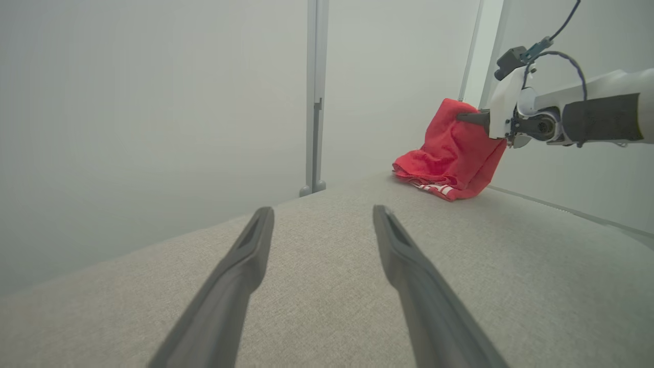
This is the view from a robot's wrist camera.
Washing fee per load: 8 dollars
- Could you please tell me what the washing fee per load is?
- The washing fee is 8 dollars per load.
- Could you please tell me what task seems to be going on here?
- A robot arm seems to be handling a piece of cloth, perhaps to fold or move it.
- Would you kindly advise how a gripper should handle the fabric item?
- Pinch it gently by an edge or corner and lift it slowly so that it doesn't bunch up or snag.
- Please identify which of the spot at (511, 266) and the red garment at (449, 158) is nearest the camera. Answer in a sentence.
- The spot at (511, 266) is closer.
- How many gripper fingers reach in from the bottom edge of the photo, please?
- Two gripper fingers reach in from the bottom edge.
